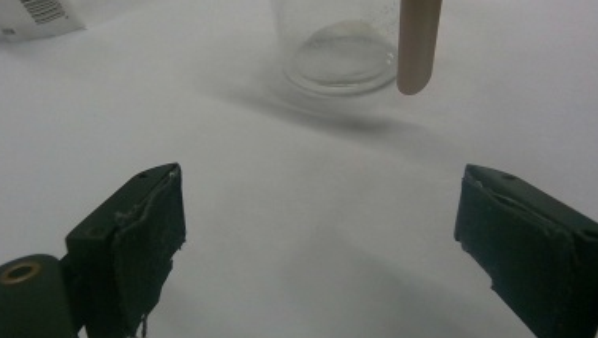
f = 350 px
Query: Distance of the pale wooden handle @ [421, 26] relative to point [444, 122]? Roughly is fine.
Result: 6 cm
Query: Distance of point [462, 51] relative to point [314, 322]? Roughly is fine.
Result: 19 cm
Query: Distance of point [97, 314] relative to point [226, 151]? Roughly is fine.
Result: 12 cm
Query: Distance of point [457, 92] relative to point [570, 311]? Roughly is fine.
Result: 15 cm
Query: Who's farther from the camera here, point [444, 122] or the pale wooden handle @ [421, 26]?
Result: Point [444, 122]
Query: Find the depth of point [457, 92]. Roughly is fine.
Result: 19 cm
